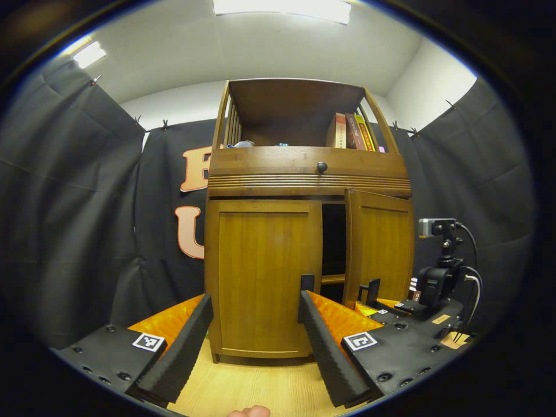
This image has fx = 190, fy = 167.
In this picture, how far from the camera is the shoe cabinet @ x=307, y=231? 41.7 cm
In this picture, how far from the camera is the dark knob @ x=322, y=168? 43.5 cm
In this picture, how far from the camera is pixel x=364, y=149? 60.8 cm
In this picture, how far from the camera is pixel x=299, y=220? 42.2 cm
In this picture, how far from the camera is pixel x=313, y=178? 44.1 cm
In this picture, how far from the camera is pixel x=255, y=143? 87.7 cm
